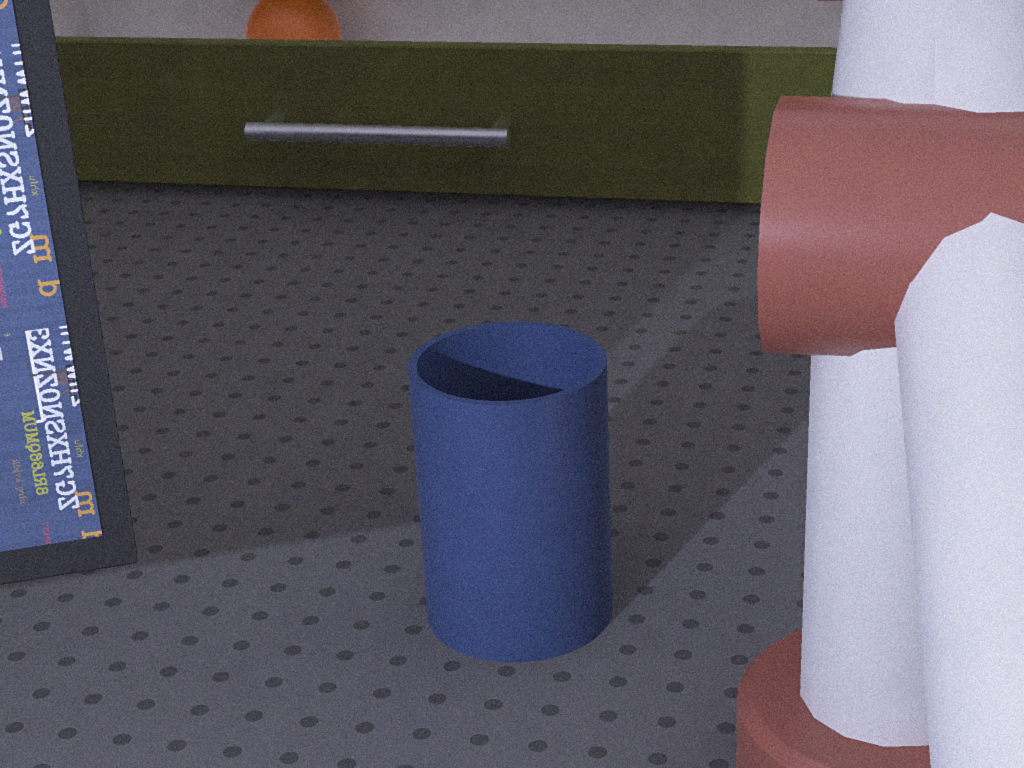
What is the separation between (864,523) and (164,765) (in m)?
0.251

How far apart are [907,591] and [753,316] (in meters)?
0.415

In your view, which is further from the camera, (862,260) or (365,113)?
(365,113)

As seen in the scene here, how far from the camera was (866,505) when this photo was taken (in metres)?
0.487

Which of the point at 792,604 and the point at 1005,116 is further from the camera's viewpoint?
the point at 792,604

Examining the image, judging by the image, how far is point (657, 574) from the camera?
676mm

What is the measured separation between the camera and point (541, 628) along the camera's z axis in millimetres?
622

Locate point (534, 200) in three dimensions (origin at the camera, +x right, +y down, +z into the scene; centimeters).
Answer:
(1.4, -11.3, 107.5)

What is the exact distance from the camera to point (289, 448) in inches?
30.99

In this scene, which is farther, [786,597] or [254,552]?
[254,552]

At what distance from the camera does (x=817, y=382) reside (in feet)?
1.610

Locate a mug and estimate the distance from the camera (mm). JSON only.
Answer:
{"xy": [513, 488], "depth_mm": 596}

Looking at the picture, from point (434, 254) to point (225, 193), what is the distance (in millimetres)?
186

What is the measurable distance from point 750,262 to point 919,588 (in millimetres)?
570

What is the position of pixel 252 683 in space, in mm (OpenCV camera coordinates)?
(-93, 107, 622)

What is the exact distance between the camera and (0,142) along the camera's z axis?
46.3 cm

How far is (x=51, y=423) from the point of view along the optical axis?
499 millimetres

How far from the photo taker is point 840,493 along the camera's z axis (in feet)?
1.616
